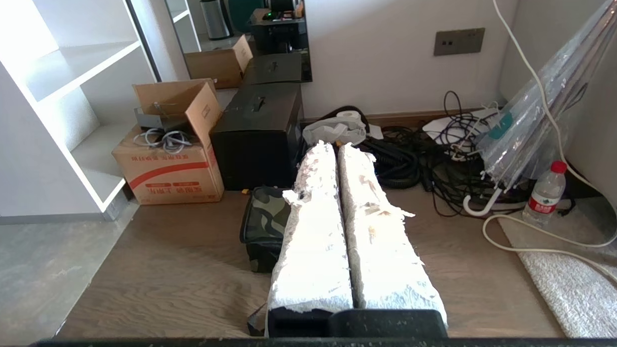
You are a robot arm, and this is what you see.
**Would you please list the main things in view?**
Cardboard box, black box, camouflage bag, cables, clear umbrella, bottle, shelves, wall outlet

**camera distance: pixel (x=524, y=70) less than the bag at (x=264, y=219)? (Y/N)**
N

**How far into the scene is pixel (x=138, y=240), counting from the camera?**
About 1041 mm

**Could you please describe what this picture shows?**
Two long, pale, rough-surfaced gripper fingers extend over a wooden surface cluttered with boxes, cables and other items along a wall.

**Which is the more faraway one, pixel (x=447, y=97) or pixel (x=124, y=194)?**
Pixel (x=447, y=97)

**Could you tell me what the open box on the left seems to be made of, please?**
It seems to be made of cardboard.

